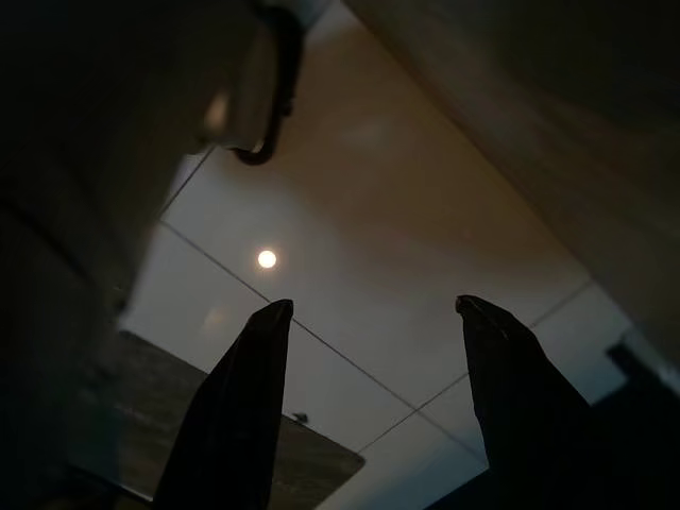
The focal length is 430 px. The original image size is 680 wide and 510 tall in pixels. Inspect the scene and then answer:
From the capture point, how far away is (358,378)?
0.789m

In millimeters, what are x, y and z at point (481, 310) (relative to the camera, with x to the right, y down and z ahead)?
(33, 15, 100)

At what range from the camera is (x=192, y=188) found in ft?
2.064

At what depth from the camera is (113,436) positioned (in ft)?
2.819

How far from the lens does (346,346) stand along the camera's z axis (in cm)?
75.9

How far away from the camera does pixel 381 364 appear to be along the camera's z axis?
0.776 m

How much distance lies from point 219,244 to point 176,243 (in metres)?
0.068

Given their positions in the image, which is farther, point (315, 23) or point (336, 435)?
point (336, 435)

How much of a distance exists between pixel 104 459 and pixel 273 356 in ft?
3.366

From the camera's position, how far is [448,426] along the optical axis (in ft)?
2.752

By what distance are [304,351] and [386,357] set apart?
0.484ft

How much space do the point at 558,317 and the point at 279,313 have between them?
75.3 cm

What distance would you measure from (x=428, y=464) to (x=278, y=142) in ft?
2.349

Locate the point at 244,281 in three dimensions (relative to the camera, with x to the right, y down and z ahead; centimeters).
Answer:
(-15.8, 5.9, 69.9)

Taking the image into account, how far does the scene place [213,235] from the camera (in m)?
0.662

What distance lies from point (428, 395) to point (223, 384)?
796 millimetres

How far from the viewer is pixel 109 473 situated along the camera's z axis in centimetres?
89.9

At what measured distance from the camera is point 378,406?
2.679 ft

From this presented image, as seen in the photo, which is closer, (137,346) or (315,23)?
(315,23)

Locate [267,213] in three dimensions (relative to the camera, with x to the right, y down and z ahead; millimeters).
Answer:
(-112, -48, 645)
